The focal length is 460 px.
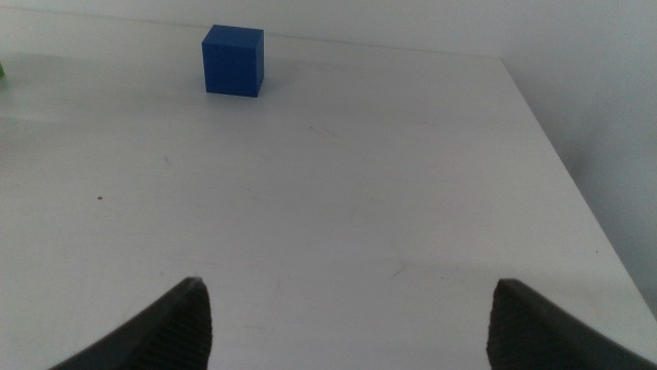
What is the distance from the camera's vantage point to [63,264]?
0.936 ft

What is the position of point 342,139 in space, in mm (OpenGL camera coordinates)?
(19, 45, -431)

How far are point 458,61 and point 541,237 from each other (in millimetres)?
330

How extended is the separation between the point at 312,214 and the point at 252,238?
0.168 ft

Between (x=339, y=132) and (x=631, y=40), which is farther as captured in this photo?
(x=631, y=40)

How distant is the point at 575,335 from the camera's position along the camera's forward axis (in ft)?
0.284

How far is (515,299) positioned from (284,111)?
379mm

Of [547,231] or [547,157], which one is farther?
[547,157]

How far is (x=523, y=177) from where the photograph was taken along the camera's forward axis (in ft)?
1.342

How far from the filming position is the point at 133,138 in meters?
0.398

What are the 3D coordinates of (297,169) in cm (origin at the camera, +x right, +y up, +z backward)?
(-2.0, 1.5, -38.7)

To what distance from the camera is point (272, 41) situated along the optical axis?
1.958ft

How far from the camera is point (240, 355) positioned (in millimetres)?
250

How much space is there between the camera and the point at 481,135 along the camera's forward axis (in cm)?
46.0

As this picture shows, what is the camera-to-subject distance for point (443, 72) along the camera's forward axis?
1.879 ft

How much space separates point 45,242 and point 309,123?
24.2 centimetres

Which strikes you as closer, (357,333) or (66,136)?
(357,333)

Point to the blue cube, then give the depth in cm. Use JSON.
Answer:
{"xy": [232, 61], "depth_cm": 44.9}
